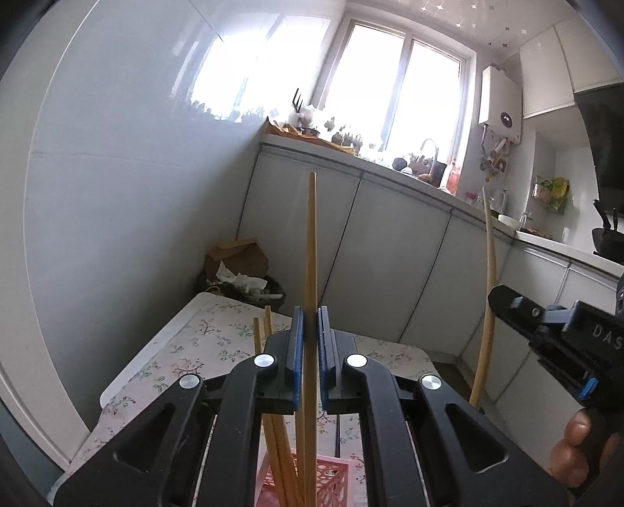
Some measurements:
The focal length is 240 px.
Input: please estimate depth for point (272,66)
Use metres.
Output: 0.628 m
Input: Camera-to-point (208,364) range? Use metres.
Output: 0.330 m
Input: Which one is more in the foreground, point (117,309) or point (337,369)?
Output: Point (337,369)
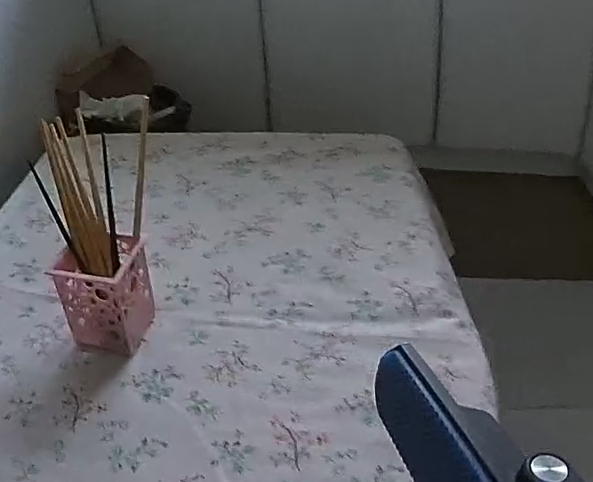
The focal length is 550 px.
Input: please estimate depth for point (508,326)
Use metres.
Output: 0.986 m
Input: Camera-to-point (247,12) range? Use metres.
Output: 1.150 m
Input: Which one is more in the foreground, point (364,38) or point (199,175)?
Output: Point (199,175)
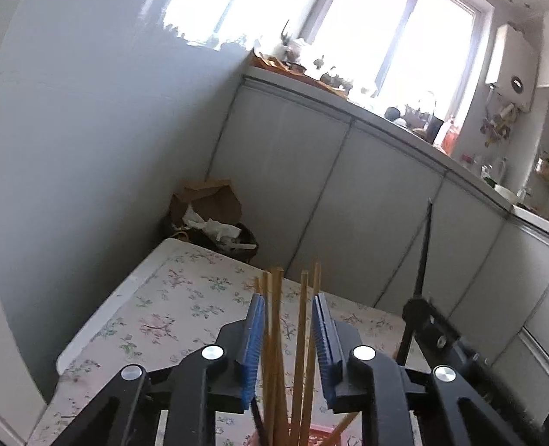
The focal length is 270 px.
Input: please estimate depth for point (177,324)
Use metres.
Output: 0.349 m
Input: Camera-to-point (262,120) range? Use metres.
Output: 0.872 m
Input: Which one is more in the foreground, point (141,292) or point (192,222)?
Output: Point (141,292)
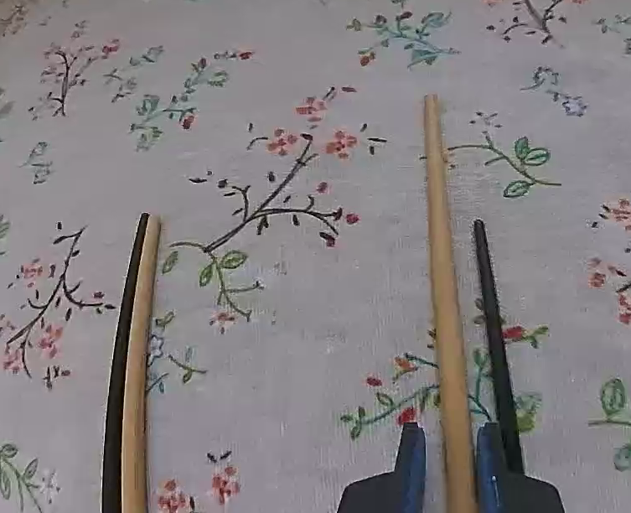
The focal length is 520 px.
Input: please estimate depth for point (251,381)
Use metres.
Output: 0.140 m
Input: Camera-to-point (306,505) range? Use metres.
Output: 0.124 m
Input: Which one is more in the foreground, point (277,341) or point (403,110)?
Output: Point (277,341)
